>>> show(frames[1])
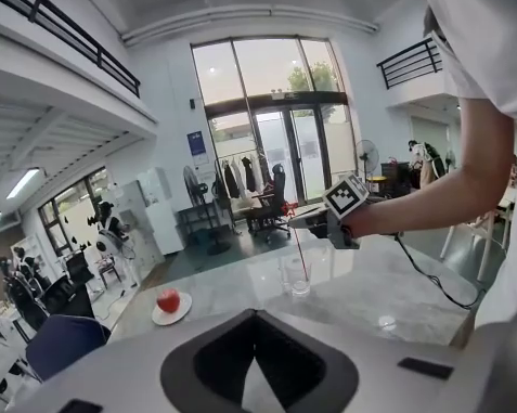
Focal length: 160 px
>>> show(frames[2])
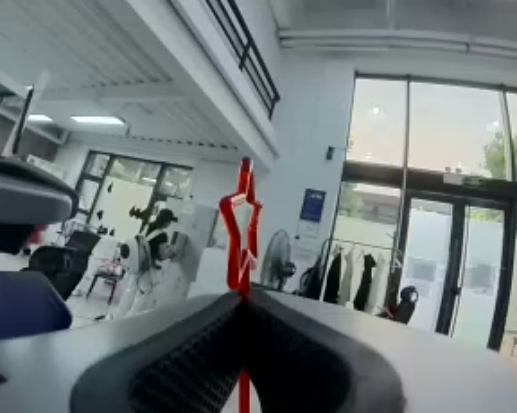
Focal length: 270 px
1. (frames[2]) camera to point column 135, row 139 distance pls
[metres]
4.89 m
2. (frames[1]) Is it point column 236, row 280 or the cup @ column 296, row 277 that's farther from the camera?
point column 236, row 280
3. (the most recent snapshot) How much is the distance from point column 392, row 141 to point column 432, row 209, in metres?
1.17 m
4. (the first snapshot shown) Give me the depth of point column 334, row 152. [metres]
3.88 m
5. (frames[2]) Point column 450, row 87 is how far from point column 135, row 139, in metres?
5.80 m
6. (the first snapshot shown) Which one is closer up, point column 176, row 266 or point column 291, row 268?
point column 291, row 268
